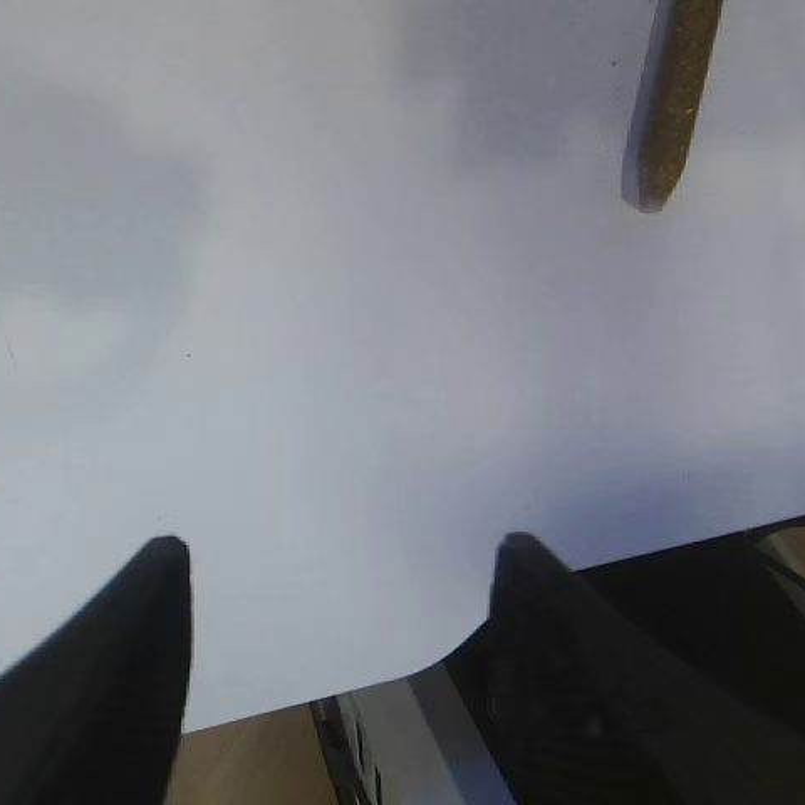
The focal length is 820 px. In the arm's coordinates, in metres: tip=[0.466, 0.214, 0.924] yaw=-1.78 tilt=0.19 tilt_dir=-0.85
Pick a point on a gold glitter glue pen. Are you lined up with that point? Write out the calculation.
Gold glitter glue pen: pixel (690, 29)
Going straight down, the gripper lands at: (281, 370)
Gap right in the picture ~ 0.123 m
Gap up in the picture ~ 0.106 m
Picture right, in the arm's axes = (cos(yaw), sin(yaw)) = (cos(-1.78), sin(-1.78)) = (-0.208, -0.978)
Picture up, in the arm's axes = (-sin(yaw), cos(yaw)) = (0.978, -0.208)
Move = gap right * picture right + gap up * picture up = 0.123 * (-0.208, -0.978) + 0.106 * (0.978, -0.208) = (0.078, -0.142) m
Target = tip + move = (0.466, 0.214) + (0.078, -0.142) = (0.544, 0.072) m
Length of the move = sqrt(0.078**2 + (-0.142)**2) = 0.162 m
Lined up (within 0.02 m)? 0.162 >= 0.02, so no
